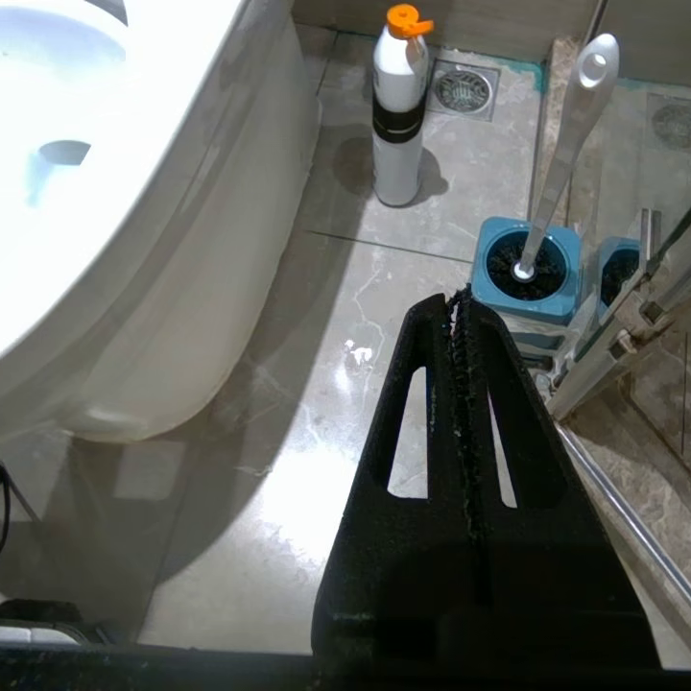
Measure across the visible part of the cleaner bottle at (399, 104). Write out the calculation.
Physical size ≈ 5.6 cm
Edge pixels: (373, 102), (424, 107)
Size in pixels = √((424 − 373)² + (107 − 102)²) = 51 px
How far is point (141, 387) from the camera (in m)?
0.59
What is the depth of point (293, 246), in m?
0.79
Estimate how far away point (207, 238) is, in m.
0.58
